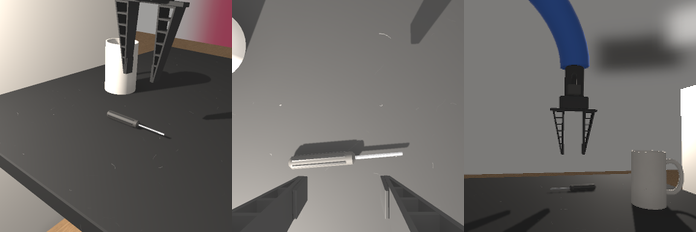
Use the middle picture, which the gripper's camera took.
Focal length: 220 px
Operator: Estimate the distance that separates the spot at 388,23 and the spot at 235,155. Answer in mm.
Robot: Roughly 220 mm
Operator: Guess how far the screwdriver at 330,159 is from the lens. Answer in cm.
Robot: Roughly 23 cm
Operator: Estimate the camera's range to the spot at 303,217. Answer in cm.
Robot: Roughly 25 cm
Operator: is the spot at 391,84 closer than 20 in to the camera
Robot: Yes
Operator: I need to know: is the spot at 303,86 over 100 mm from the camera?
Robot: Yes
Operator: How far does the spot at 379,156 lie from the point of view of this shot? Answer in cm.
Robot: Roughly 23 cm
